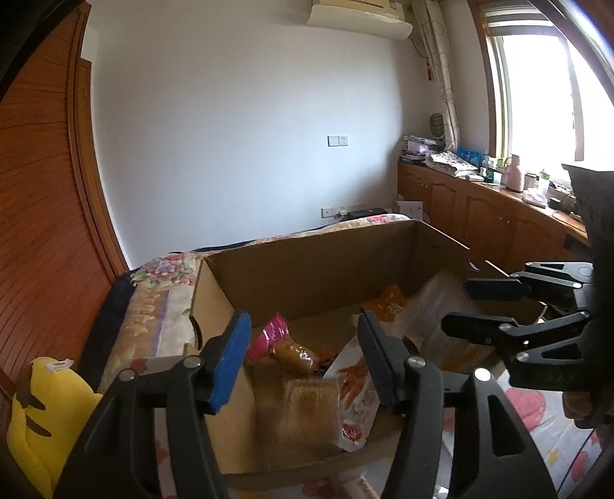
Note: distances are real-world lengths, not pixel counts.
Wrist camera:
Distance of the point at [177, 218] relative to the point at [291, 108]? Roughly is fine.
Somewhere around 4 feet.
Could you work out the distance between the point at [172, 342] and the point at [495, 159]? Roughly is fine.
Around 7 feet, point to point.
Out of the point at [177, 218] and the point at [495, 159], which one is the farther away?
The point at [177, 218], it's more distant.
